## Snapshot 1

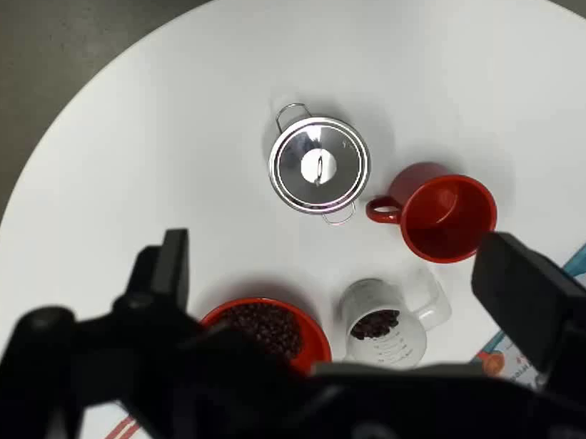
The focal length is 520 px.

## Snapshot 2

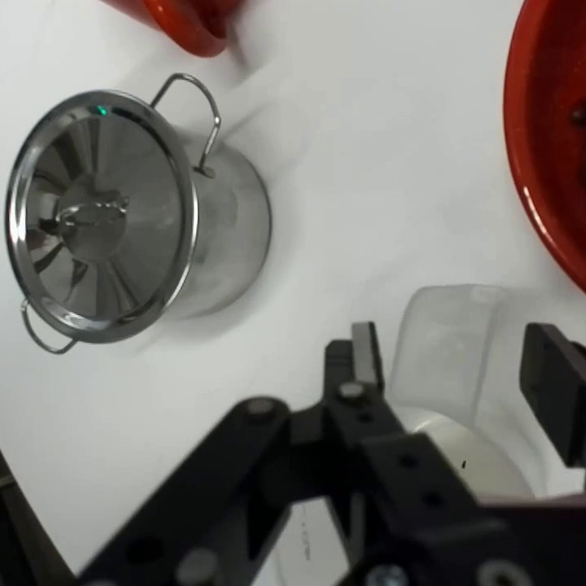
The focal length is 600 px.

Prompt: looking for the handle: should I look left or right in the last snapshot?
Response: Left

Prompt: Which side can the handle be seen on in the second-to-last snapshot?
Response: Right

